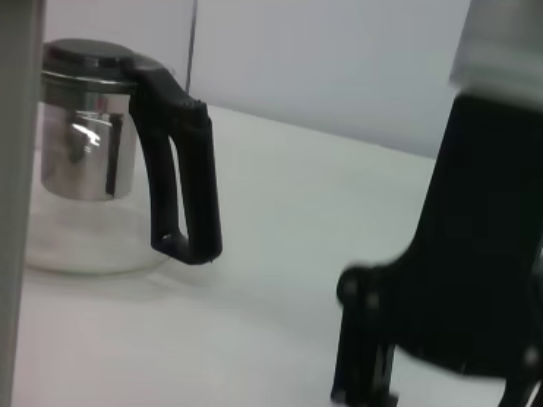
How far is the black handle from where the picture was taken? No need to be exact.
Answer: Depth: 47 cm.
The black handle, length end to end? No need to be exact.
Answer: About 11 cm, I think.
